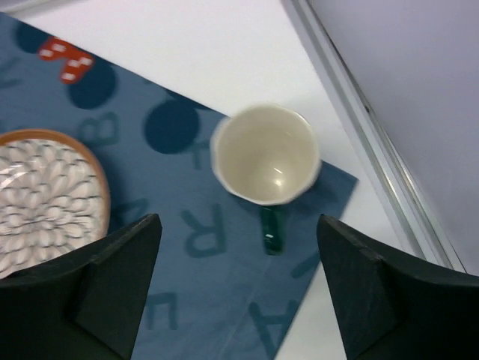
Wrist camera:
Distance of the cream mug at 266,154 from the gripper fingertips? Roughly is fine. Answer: 13 centimetres.
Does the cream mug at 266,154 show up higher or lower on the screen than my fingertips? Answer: Higher.
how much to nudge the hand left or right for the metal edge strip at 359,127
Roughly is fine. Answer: Right: 15 centimetres.
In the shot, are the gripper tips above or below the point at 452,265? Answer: Above.
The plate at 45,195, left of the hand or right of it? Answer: Left.
